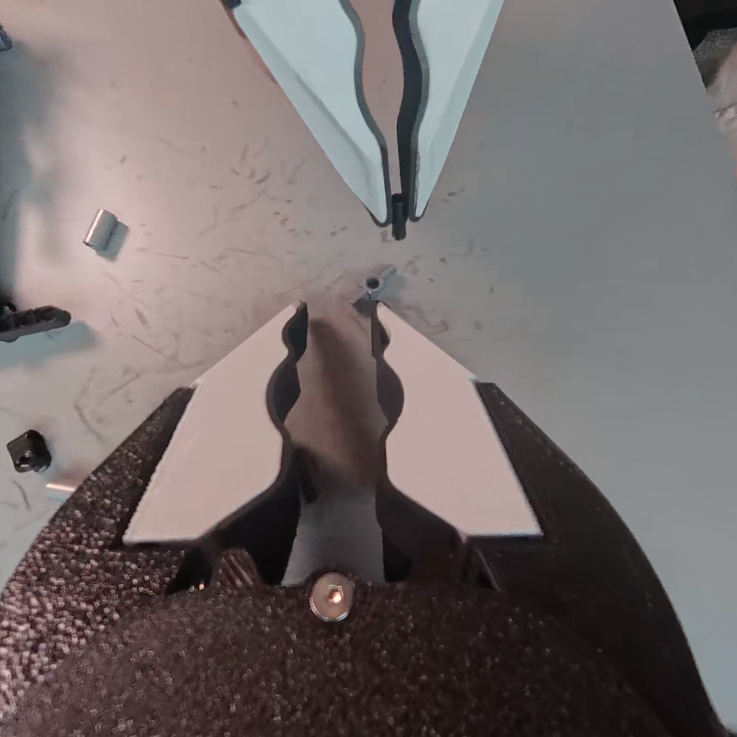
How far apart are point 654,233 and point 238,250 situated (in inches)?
6.96

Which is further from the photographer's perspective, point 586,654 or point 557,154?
point 557,154

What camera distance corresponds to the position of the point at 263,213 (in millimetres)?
164

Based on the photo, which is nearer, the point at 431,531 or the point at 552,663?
the point at 552,663

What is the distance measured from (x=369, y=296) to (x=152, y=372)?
0.092 m

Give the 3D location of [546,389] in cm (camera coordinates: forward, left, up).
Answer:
(15.4, -6.8, -0.8)

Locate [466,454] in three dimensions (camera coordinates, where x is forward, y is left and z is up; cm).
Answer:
(8.0, -1.9, -1.7)

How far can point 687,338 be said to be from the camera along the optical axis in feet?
0.521

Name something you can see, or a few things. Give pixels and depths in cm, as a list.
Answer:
- small grey connector [372, 284]: 15.8 cm
- loose grey sleeve [104, 227]: 15.4 cm
- grey table [562, 187]: 17.0 cm
- pin [398, 220]: 12.3 cm

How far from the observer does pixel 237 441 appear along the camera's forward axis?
79mm

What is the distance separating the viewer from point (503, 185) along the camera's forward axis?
17.0 cm

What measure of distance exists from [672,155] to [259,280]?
0.190 m

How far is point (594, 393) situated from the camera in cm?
15.4

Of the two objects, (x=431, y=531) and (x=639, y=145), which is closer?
(x=431, y=531)

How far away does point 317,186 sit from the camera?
167 millimetres

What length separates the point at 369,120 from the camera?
96mm

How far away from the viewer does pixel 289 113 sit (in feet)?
0.570

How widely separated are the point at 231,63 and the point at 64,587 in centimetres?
22.0
